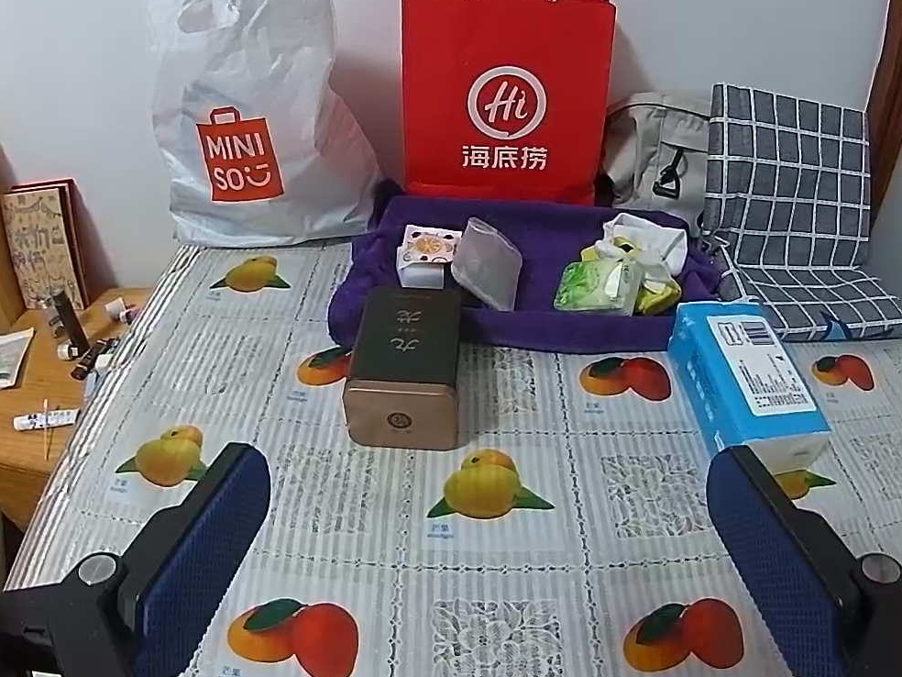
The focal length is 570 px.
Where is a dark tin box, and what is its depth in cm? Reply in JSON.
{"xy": [404, 368], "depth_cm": 39.3}
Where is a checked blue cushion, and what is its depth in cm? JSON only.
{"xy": [791, 198], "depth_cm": 60.2}
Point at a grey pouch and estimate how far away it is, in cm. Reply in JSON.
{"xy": [487, 264], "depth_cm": 52.1}
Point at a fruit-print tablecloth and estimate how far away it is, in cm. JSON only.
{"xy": [498, 638], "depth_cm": 29.6}
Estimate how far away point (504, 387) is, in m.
0.47
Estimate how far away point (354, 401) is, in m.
0.38
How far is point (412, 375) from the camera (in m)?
0.39
